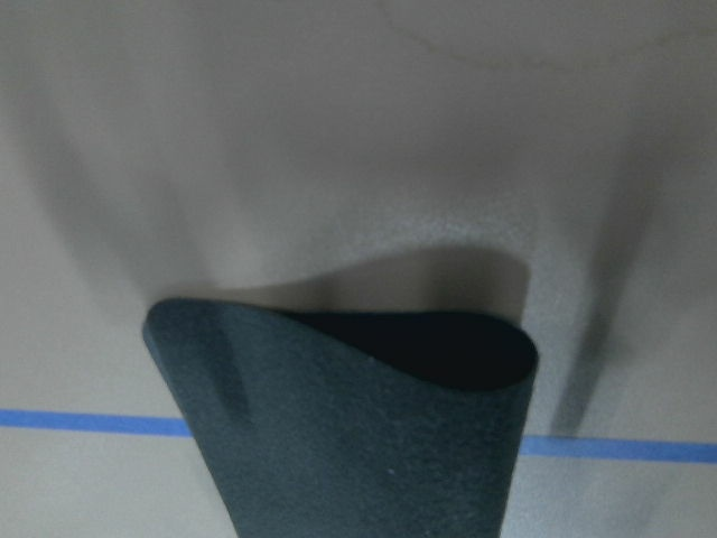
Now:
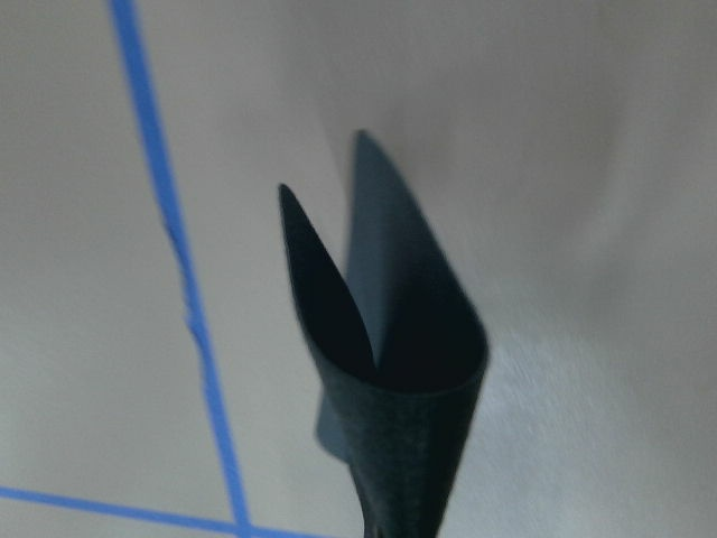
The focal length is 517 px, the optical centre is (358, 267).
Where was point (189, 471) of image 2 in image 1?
out of view
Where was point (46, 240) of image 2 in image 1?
out of view
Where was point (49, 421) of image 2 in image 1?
out of view
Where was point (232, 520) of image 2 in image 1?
out of view
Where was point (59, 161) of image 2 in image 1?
out of view
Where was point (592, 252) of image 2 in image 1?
out of view
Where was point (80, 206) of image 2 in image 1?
out of view
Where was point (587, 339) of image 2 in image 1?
out of view
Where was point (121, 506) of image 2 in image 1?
out of view
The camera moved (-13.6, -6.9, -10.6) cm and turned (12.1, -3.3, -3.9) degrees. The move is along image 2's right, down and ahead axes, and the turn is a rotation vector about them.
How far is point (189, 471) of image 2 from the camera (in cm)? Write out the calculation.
Match in image 1: out of view, so can't triangulate
Depth ≈ 28.0 cm
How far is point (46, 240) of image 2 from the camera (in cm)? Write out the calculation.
Match in image 1: out of view, so can't triangulate
Depth ≈ 22.7 cm
